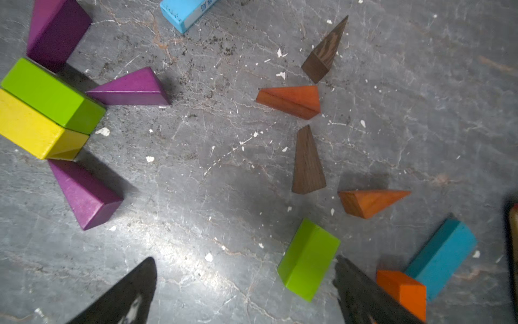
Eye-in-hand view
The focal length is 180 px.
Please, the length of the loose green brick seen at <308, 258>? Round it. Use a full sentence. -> From one end to the other, the loose green brick seen at <308, 258> is roughly 6 cm.
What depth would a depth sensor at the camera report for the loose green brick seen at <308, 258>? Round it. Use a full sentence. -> The loose green brick seen at <308, 258> is at a depth of 17 cm.
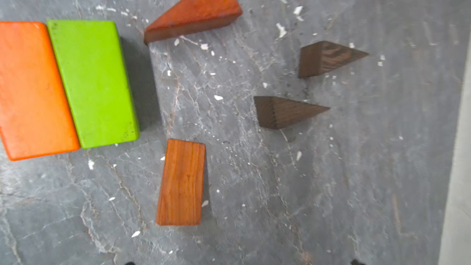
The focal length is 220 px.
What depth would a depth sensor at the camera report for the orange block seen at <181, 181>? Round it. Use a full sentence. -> The orange block seen at <181, 181> is at a depth of 16 cm.
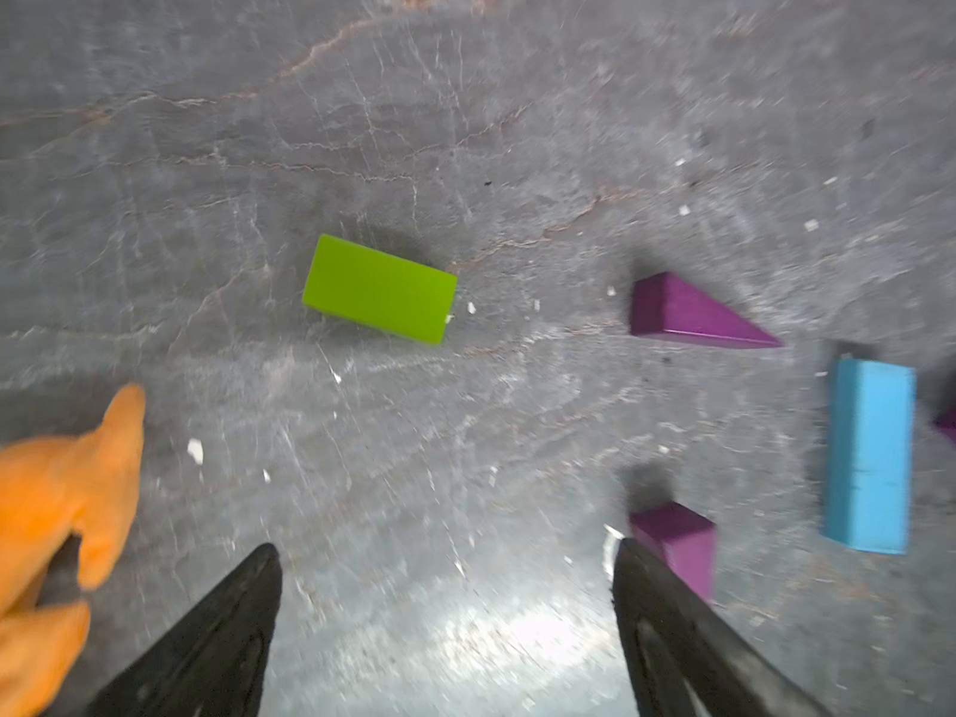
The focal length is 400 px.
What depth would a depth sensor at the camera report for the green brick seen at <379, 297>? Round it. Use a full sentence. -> The green brick seen at <379, 297> is at a depth of 16 cm.
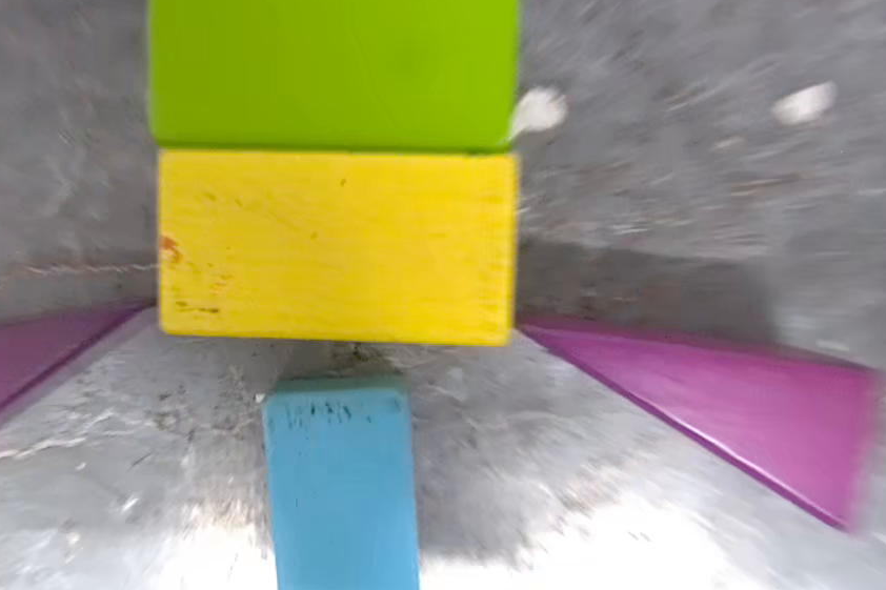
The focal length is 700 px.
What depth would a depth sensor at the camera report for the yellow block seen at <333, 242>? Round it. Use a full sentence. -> The yellow block seen at <333, 242> is at a depth of 12 cm.
